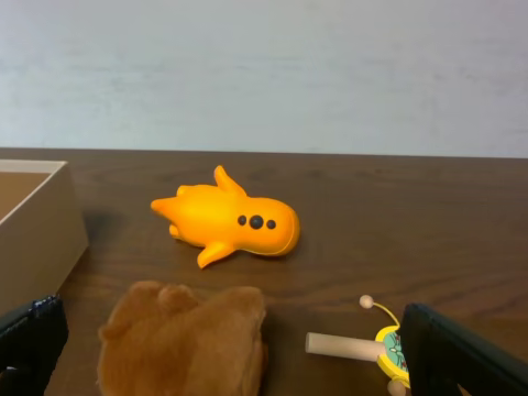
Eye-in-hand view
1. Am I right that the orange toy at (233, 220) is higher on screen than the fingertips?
Yes.
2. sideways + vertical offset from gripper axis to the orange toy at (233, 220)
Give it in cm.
Right 0.2 cm / down 9.2 cm.
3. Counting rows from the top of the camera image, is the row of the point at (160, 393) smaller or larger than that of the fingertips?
Larger.
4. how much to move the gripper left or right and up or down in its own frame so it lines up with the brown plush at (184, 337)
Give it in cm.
Left 2.7 cm / down 9.0 cm.
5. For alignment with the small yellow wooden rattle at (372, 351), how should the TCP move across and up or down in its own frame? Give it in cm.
Right 10.6 cm / down 14.5 cm.
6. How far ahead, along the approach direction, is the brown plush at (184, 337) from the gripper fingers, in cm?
Approximately 8.3 cm.
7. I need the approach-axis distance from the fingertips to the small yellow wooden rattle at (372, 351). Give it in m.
Approximately 0.123 m.
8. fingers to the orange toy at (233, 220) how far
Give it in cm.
Approximately 24.9 cm.
